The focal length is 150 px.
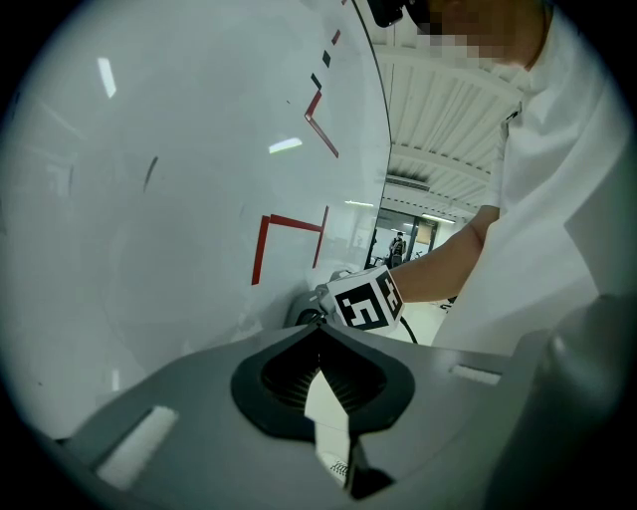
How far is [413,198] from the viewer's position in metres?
3.669

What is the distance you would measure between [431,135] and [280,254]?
2823mm

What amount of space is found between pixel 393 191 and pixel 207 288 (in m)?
4.449

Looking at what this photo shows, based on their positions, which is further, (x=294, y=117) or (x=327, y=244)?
(x=327, y=244)

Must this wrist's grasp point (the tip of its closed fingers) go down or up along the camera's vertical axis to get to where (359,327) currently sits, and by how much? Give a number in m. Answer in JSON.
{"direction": "down", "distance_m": 0.034}

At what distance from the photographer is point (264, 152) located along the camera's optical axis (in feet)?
0.423

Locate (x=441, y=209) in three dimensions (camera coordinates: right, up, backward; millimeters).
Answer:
(3595, 1277, -3650)

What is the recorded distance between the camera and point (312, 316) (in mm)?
238

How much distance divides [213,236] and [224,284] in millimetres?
49

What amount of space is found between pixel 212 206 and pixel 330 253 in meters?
0.278

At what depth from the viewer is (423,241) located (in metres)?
4.465

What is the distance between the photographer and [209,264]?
0.114m

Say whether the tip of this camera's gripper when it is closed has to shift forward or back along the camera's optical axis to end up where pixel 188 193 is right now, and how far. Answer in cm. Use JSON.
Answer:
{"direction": "back", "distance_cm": 2.6}

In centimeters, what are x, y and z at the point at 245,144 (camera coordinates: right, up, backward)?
(-6.7, 9.7, -10.9)

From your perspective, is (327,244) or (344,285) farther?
(327,244)

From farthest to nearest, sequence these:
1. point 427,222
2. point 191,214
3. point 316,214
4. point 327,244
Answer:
1. point 427,222
2. point 327,244
3. point 316,214
4. point 191,214

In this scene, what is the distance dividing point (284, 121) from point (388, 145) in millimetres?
874

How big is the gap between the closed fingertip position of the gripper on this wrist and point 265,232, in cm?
11.6

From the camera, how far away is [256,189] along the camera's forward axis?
0.136 meters

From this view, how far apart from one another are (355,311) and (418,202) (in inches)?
190.53

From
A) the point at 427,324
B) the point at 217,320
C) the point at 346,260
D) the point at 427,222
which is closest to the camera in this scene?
the point at 217,320

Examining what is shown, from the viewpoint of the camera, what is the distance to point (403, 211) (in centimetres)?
443.8

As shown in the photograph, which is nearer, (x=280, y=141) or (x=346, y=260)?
(x=280, y=141)

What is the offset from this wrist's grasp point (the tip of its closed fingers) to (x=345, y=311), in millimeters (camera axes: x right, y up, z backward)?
(23, -18, -63)

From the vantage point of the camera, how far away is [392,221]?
15.860 feet

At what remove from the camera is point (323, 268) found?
1.119 feet

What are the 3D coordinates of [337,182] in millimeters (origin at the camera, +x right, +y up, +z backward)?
(36, 142, -286)
